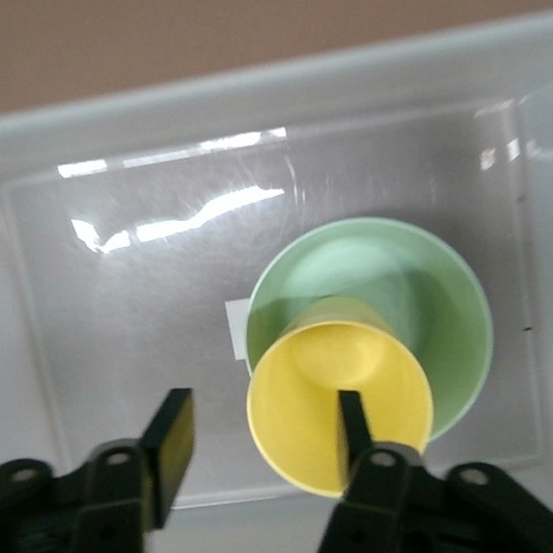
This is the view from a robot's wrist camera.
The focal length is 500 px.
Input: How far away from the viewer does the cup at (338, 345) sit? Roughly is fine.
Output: 11 in.
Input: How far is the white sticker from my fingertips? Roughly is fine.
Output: 5 in.
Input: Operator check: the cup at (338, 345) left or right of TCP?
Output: Right.
